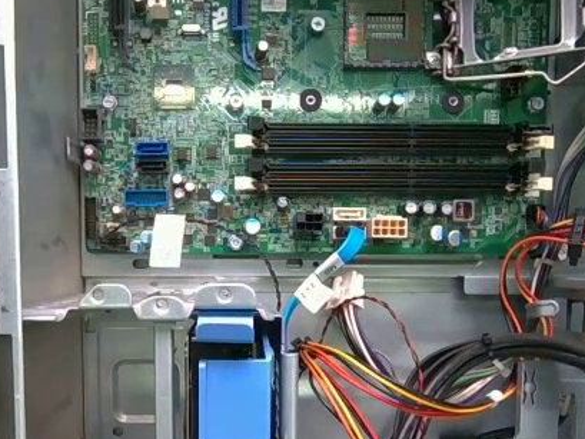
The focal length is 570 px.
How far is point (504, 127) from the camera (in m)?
0.289
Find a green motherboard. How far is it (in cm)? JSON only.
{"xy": [266, 103], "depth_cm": 29.1}
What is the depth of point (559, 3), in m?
0.273
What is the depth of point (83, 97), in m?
0.292
